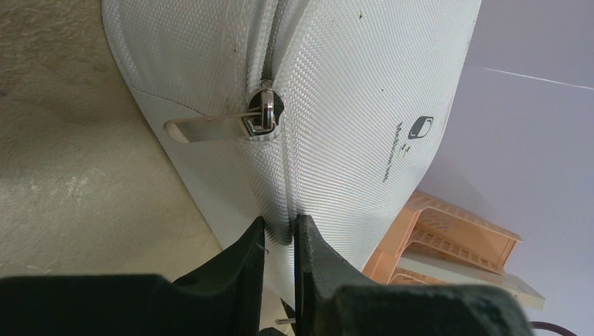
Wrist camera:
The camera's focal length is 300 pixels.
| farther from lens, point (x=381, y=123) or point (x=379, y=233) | point (x=379, y=233) |
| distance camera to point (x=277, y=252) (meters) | 0.15 |
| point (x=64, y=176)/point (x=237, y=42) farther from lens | point (x=64, y=176) |
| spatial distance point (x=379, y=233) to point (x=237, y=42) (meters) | 0.19 |
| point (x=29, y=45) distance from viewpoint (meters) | 0.11 |
